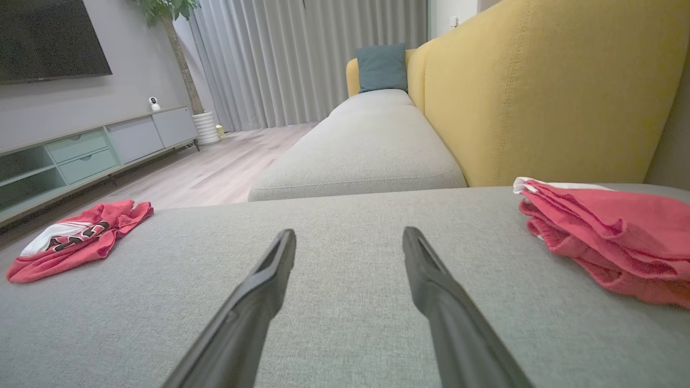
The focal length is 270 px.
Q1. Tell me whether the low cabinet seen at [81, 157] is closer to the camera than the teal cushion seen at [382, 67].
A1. yes

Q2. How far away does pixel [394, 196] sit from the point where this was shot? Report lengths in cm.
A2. 42.7

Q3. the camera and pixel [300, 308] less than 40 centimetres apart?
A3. yes

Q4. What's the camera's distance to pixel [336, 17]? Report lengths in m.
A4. 3.181

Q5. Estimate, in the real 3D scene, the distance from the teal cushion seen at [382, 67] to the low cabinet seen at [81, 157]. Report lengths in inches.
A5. 100.1

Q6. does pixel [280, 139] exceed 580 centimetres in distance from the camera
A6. no

